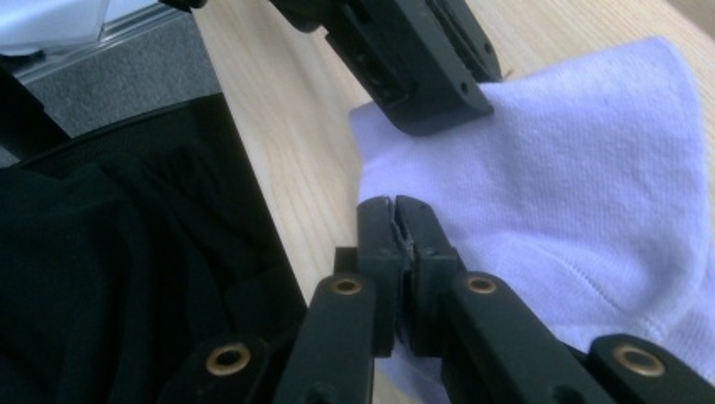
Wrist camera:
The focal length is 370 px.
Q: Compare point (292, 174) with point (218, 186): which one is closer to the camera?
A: point (292, 174)
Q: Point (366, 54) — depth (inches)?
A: around 3.2 in
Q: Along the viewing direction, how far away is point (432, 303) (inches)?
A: around 2.8 in
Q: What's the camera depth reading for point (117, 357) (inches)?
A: around 7.4 in
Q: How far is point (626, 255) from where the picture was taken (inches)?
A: around 3.4 in
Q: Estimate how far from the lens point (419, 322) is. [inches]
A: around 2.8 in
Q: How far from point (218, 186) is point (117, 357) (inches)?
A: around 4.4 in
